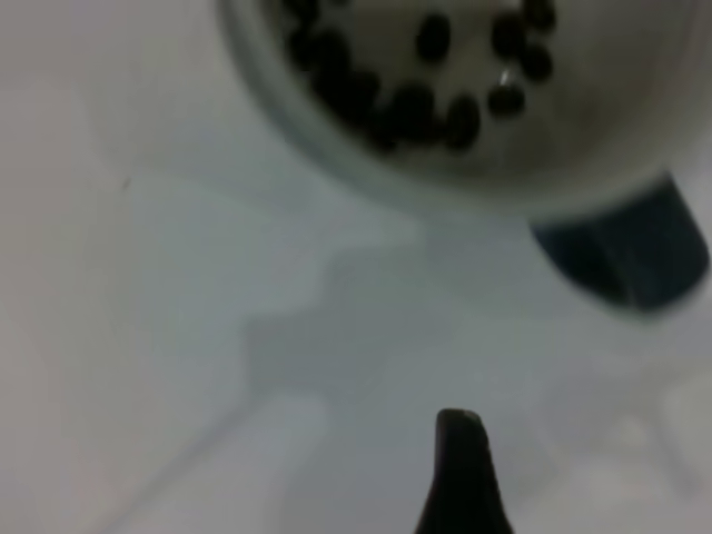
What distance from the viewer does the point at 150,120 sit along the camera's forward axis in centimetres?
18.9

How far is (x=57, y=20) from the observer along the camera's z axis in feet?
0.593

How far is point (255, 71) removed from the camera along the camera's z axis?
188 mm

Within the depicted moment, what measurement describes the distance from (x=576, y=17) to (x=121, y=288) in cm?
15.1

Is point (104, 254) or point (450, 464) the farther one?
point (104, 254)

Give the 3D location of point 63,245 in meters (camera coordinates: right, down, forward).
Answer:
(-0.082, -0.008, 0.195)

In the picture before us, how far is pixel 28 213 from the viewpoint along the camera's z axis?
19.2 cm

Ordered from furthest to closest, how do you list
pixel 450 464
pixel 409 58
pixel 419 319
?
pixel 419 319 > pixel 409 58 > pixel 450 464

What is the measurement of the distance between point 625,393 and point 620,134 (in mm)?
85

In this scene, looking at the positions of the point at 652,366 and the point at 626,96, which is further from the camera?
the point at 652,366

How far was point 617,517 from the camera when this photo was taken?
23.6cm

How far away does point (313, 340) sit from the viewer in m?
0.210

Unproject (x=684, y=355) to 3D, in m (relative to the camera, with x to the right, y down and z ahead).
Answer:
(0.109, 0.027, 0.223)

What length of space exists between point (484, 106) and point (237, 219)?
0.258 feet

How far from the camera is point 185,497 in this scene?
0.719 ft

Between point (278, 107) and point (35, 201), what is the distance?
73 millimetres

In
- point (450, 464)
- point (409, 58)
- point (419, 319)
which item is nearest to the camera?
point (450, 464)

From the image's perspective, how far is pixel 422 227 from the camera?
0.204 metres

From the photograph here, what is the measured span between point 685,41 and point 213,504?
7.86 inches

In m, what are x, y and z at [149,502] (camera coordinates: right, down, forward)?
(-0.064, 0.074, 0.218)

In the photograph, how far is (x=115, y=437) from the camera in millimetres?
212

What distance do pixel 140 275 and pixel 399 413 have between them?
9.2cm
